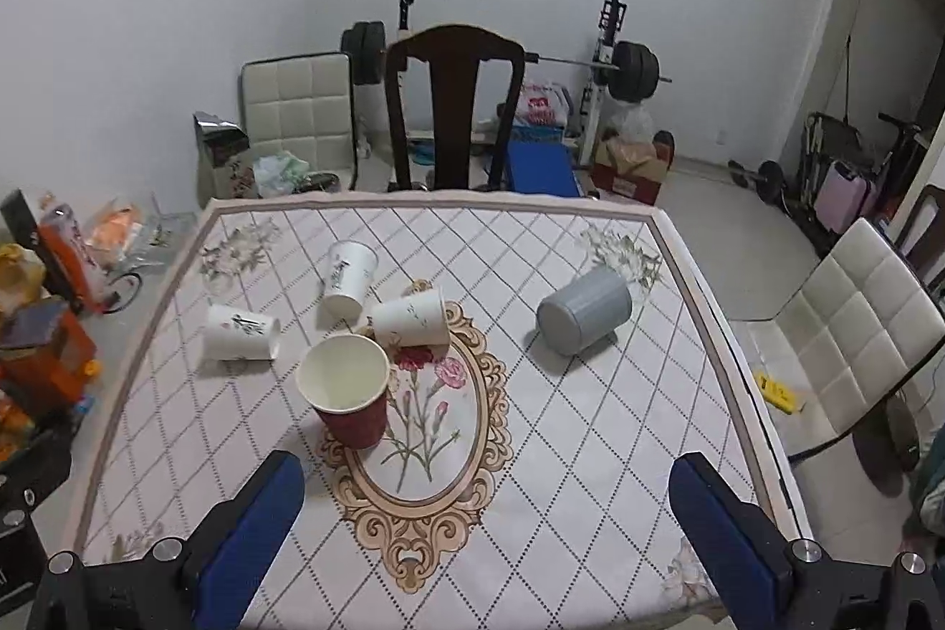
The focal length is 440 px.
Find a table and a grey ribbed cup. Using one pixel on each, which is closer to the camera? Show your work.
Table: pixel (561, 487), depth: about 43.6 cm
Grey ribbed cup: pixel (584, 309), depth: about 50.8 cm
Compare the depths: 43.6 < 50.8
Answer: table
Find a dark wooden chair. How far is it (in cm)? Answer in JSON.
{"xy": [455, 107], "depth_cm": 119.9}
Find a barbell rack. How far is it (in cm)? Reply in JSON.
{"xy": [625, 64], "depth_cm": 173.0}
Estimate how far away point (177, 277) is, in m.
0.591
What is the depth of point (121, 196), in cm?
69.2
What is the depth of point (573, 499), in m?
0.429
